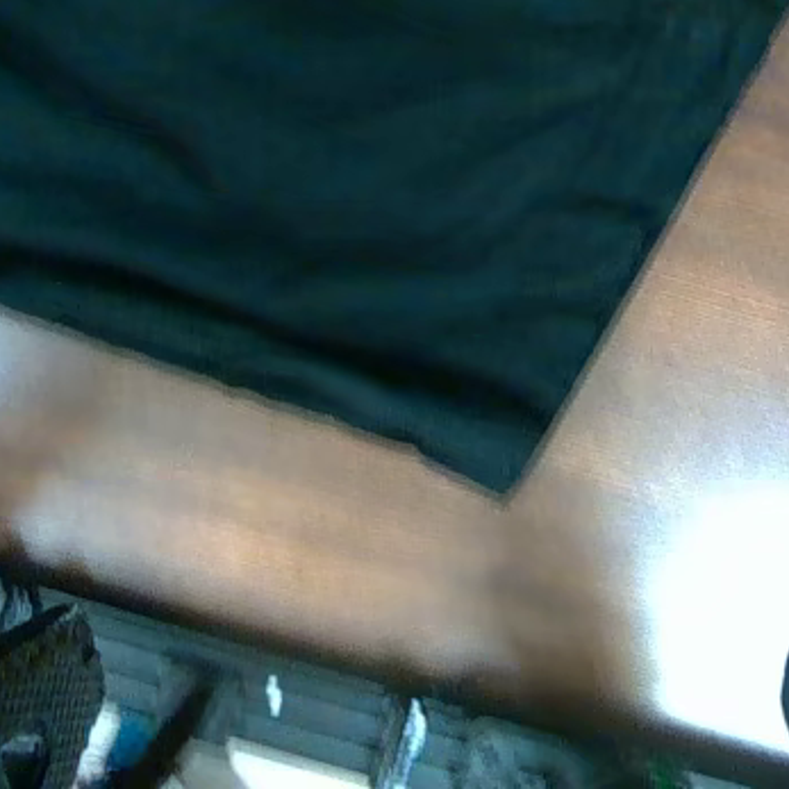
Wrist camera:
- Gripper needs to face the dark cloth at (308,176). What's the shift across and up/down?
- 0.070 meters left, 0.008 meters up
- How much does the wrist need to advance for the fingertips to be even with the dark cloth at (308,176)?
- around 0.313 meters
